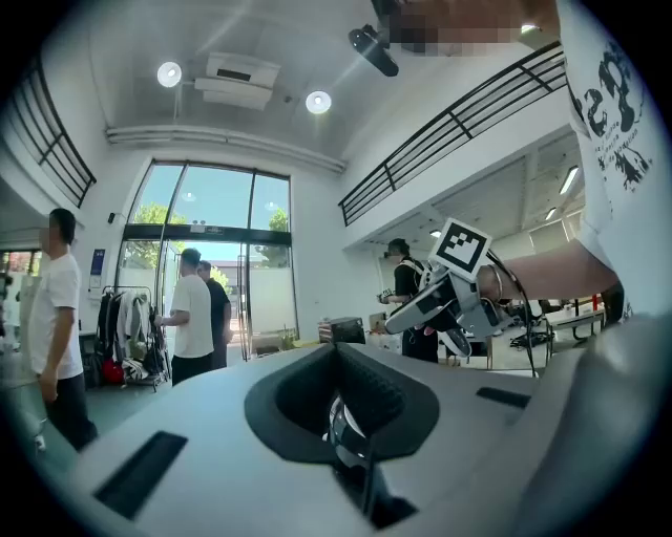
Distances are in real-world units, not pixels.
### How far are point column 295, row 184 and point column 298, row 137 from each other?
145 centimeters.

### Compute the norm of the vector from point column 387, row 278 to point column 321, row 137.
497 centimeters.

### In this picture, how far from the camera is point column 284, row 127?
352 centimeters.

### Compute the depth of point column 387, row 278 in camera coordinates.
518 centimeters.

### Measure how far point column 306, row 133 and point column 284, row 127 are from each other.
66 centimeters.

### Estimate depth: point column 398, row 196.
292 centimeters.

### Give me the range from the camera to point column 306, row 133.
381 centimeters.

